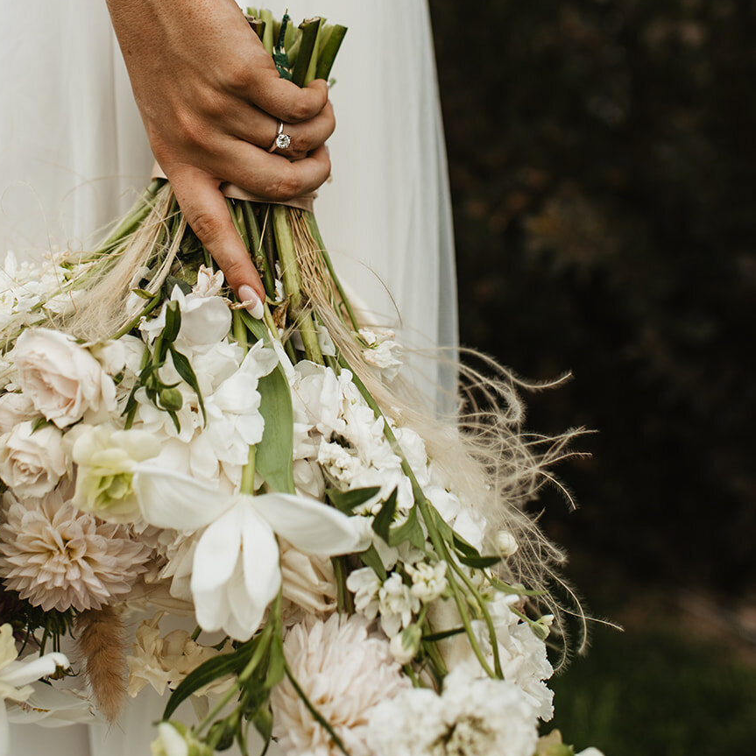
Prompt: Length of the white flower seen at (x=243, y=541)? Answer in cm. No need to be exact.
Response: 9cm

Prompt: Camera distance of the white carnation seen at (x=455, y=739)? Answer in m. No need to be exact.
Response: 0.63m

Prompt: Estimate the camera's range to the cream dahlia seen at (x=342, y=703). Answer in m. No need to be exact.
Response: 0.65m

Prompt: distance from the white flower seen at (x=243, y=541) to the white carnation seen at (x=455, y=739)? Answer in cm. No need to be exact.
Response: 12cm

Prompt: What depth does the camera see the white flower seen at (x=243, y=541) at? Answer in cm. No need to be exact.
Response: 66cm

